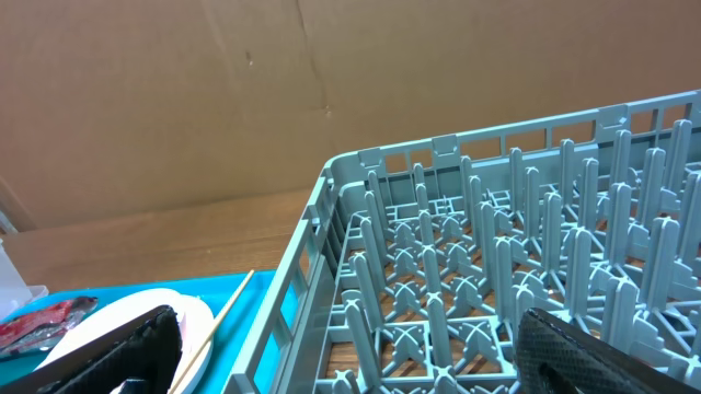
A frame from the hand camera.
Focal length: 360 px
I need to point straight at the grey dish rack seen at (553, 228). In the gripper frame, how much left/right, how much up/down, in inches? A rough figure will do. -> 7 in right, 3 in down
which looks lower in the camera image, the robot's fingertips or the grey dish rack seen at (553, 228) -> the robot's fingertips
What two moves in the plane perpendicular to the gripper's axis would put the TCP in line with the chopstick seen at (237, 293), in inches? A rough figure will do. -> 5 in left, 7 in down
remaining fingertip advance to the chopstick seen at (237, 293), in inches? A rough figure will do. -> about 9 in
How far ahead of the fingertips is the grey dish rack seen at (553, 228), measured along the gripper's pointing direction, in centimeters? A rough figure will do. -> about 19 cm
